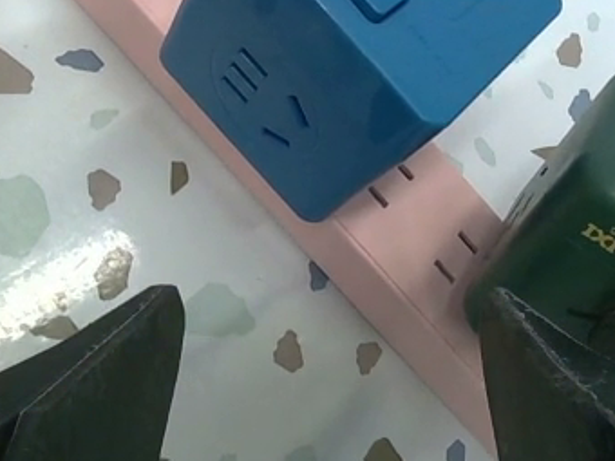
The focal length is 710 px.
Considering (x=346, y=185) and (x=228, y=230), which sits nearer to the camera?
(x=346, y=185)

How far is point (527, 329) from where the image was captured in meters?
0.11

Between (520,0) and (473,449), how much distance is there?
0.13 m

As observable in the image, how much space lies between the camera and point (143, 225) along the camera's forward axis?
0.19 metres

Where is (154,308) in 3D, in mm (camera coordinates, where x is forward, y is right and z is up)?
(132, -27, -14)

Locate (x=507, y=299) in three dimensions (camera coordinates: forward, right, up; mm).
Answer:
(131, 38, -13)

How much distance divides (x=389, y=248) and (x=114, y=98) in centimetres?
8.7

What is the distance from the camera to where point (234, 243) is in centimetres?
20.0

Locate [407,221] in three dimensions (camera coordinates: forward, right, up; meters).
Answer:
(0.190, 0.027, 0.003)

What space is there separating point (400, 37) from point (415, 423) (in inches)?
4.73

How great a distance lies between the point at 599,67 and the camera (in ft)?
0.94

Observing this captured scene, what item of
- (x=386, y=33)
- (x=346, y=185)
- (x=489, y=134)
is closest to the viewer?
(x=386, y=33)

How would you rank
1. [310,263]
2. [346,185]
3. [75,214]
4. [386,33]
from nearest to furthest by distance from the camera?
[386,33] < [346,185] < [75,214] < [310,263]

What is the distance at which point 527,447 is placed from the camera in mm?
108

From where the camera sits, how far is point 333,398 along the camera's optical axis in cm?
19.9

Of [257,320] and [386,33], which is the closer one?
[386,33]

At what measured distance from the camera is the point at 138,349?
0.401 feet

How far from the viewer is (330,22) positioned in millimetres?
127

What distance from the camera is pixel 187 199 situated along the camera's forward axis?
19.9 centimetres

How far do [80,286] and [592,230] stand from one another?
0.12 m

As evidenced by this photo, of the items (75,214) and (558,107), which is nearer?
(75,214)

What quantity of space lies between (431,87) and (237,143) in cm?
6.0

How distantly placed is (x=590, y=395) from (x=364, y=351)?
123mm
